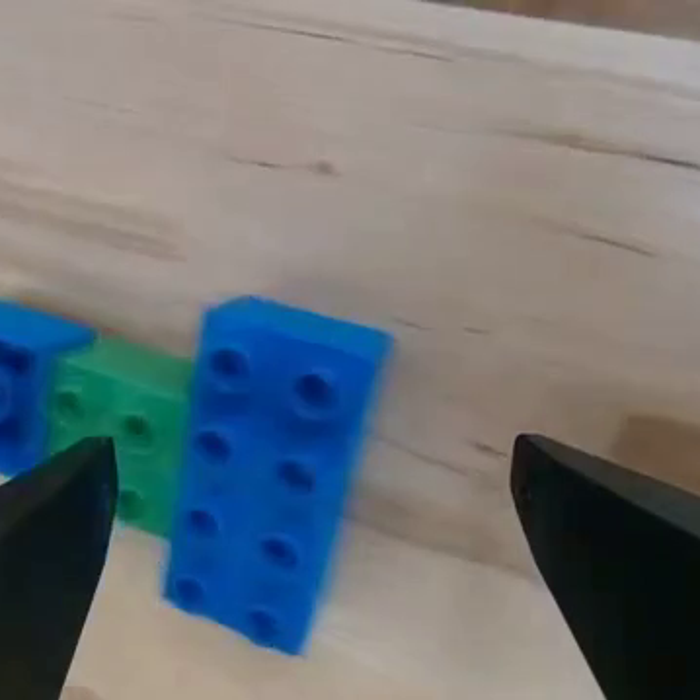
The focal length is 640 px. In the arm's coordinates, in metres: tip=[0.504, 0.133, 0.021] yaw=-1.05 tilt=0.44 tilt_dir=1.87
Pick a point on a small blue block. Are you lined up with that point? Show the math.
Small blue block: pixel (291, 361)
Where the gripper would land: (325, 457)
Offset right in the picture ≈ -0.007 m
Offset up in the picture ≈ 0.017 m
Picture right, in the arm's axes = (cos(yaw), sin(yaw)) = (cos(-1.05), sin(-1.05)) = (0.498, -0.867)
Picture up, in the arm's axes = (-sin(yaw), cos(yaw)) = (0.867, 0.498)
Move = offset right × picture right + offset up × picture up = -0.007 × (0.498, -0.867) + 0.017 × (0.867, 0.498) = (0.011, 0.015) m
Goal = tip + move = (0.504, 0.133) + (0.011, 0.015) = (0.515, 0.148) m
Length of the move = √(0.011² + 0.015²) = 0.019 m
Lined up (within 0.02 m)? 0.019 < 0.02, so yes
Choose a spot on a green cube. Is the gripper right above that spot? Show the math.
Green cube: pixel (121, 383)
Where the gripper would land: (325, 457)
Offset right in the picture ≈ -0.043 m
Offset up in the picture ≈ 0.007 m
Picture right, in the arm's axes = (cos(yaw), sin(yaw)) = (cos(-1.05), sin(-1.05)) = (0.498, -0.867)
Picture up, in the arm's axes = (-sin(yaw), cos(yaw)) = (0.867, 0.498)
Move = offset right × picture right + offset up × picture up = -0.043 × (0.498, -0.867) + 0.007 × (0.867, 0.498) = (-0.015, 0.041) m
Goal = tip + move = (0.504, 0.133) + (-0.015, 0.041) = (0.489, 0.174) m
Length of the move = √((-0.015)² + 0.041²) = 0.044 m
Lined up (within 0.02 m)? 0.044 ≥ 0.02, so no
